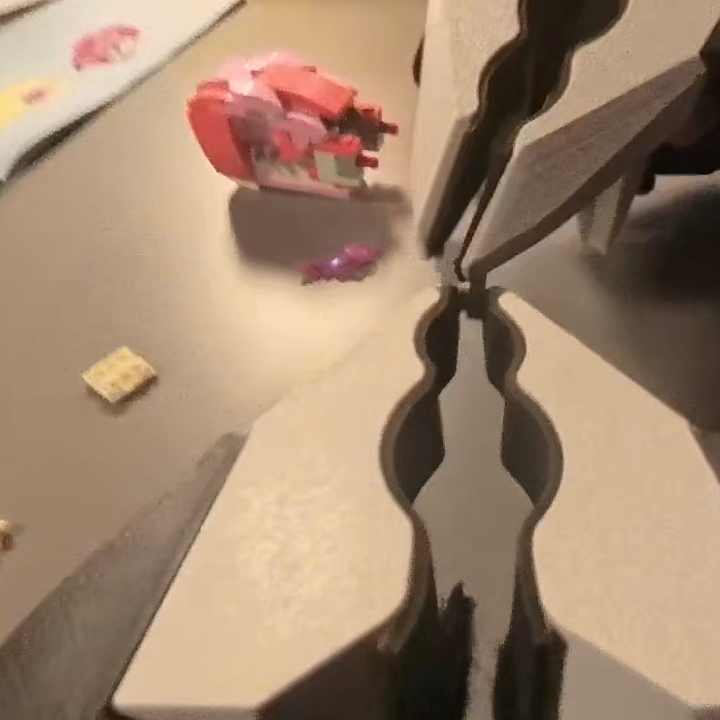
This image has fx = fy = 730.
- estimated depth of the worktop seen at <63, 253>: 30.8 cm.
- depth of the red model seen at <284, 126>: 27.7 cm.
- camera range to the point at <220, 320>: 26.5 cm.
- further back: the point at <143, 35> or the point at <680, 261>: The point at <143, 35>.
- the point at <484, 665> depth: 16.4 cm.
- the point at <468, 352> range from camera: 23.1 cm.
